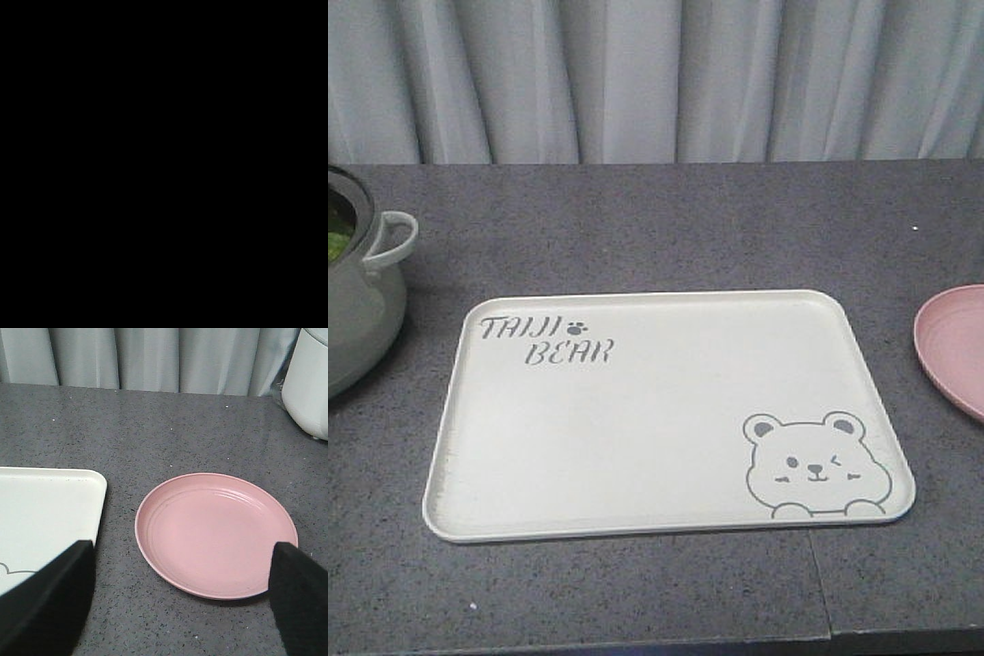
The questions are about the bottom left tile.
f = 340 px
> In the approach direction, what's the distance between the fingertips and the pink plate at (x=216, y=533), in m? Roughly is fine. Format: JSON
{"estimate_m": 0.28}
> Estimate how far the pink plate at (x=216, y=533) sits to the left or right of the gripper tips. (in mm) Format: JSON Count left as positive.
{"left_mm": -44}
